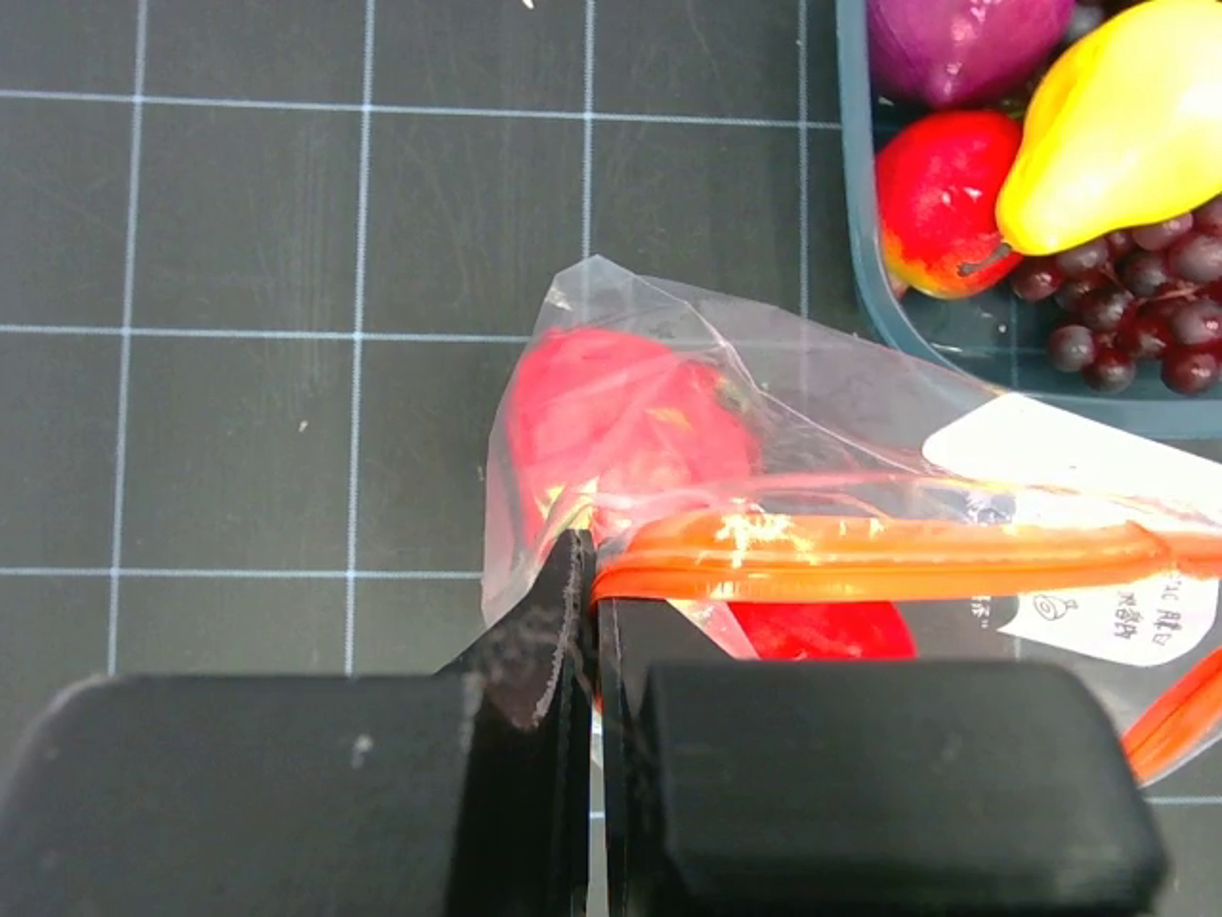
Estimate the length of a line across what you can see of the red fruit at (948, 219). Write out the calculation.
Actual span ≈ 7.3 cm
Edge pixels: (948, 113), (948, 298)
Apparent span = 298 − 113 = 185 px
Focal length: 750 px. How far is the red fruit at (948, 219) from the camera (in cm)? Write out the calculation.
Depth = focal length × actual span ÷ apparent span = 750 × 7.3 ÷ 185 = 29.6 cm
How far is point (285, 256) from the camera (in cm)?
34.1
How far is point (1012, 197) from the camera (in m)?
0.259
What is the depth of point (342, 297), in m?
0.342
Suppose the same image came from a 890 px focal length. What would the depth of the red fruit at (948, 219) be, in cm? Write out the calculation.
Depth = focal length × actual span ÷ apparent span = 890 × 7.3 ÷ 185 = 35.1 cm
